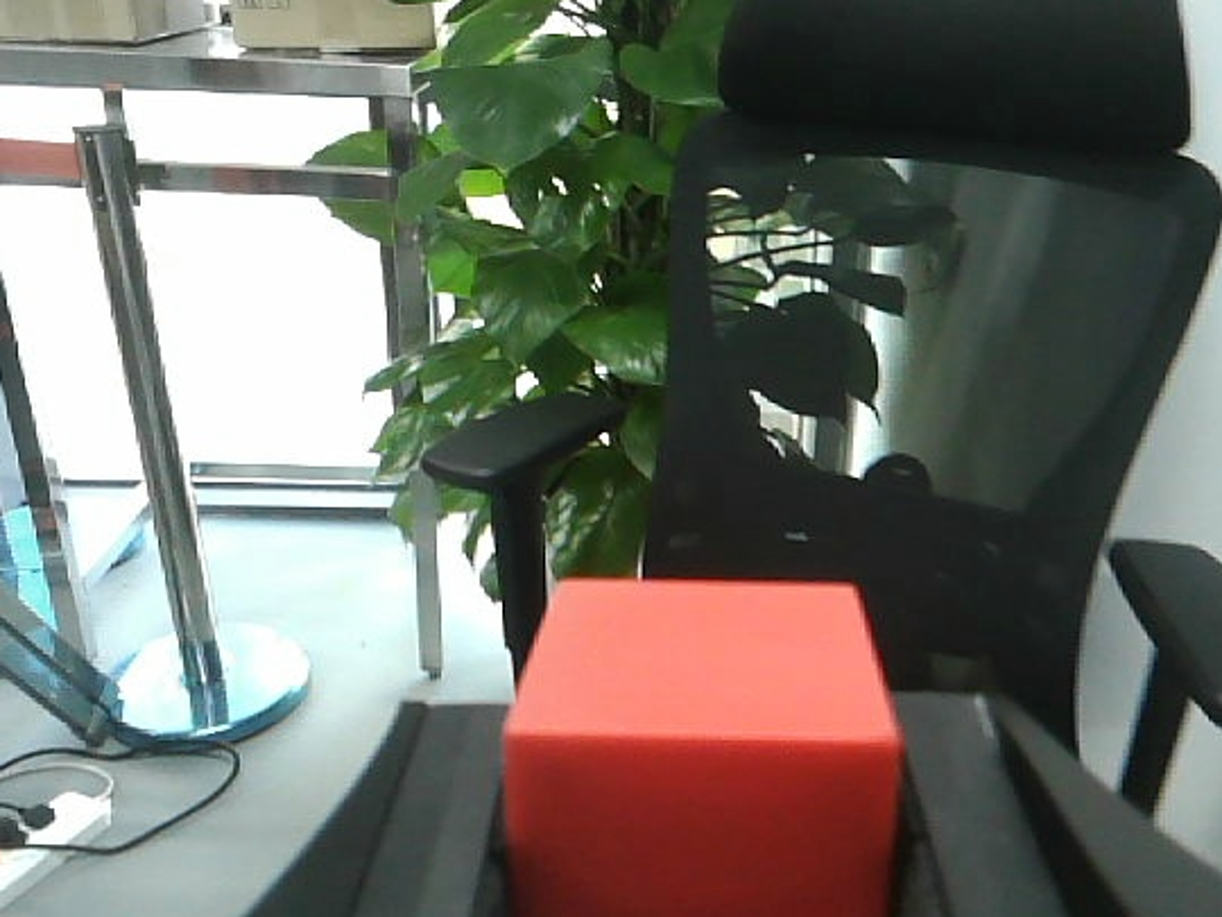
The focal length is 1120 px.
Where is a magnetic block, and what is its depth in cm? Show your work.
Pixel: (700, 811)
Edge pixels: (505, 813), (899, 813)
Span in pixels = 899 − 505 = 394 px
Physical span ≈ 3.0 cm
Distance from the camera = focal length × physical span / span in pixels = 1120 × 3.0 / 394 = 8.5 cm
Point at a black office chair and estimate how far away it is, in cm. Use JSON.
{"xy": [937, 392], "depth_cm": 103.9}
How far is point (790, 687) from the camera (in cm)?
9.0
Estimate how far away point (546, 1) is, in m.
1.351
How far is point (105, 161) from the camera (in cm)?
138.2
